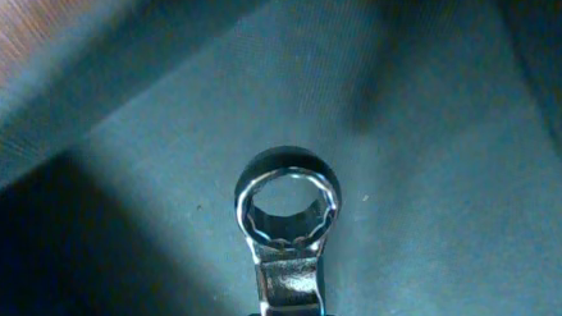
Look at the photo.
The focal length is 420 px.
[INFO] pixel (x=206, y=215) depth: 5.6in
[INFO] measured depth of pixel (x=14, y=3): 5.0in
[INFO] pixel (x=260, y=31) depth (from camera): 4.5in
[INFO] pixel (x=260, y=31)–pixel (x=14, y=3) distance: 3.0in
